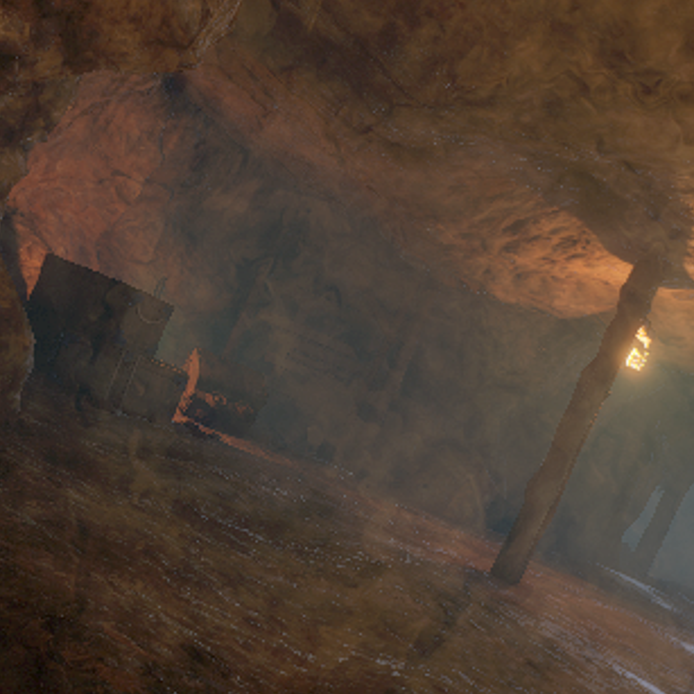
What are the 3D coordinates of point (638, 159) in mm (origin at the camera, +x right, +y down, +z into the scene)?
(2671, -1726, 7663)

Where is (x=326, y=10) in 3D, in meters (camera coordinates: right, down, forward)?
(-0.25, -3.03, 6.99)

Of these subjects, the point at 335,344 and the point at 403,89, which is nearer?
the point at 403,89

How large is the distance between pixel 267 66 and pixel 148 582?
7042 millimetres

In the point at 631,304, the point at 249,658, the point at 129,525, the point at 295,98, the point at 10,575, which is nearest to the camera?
the point at 10,575

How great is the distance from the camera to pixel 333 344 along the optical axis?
16.1 meters

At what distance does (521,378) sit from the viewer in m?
16.9

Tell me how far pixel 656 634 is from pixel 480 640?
20.1ft

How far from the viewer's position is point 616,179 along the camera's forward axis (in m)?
9.11

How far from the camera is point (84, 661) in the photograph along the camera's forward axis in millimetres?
2693

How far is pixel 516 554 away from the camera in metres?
10.3

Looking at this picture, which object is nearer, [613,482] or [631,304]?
[631,304]

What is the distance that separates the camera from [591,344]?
16881 mm

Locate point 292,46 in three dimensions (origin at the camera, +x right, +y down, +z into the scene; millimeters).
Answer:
(-685, -3351, 8542)

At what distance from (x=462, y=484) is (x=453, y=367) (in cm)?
305

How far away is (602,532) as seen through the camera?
20.1 meters

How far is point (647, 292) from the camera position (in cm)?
1060

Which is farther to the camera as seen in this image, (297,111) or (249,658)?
(297,111)

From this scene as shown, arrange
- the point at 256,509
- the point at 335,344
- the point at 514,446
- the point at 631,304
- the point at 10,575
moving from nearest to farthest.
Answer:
the point at 10,575 → the point at 256,509 → the point at 631,304 → the point at 335,344 → the point at 514,446

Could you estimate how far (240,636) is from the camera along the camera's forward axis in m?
3.92

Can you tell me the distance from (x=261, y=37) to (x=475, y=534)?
9786mm

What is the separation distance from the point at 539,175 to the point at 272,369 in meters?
8.09

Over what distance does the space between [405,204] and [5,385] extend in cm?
686
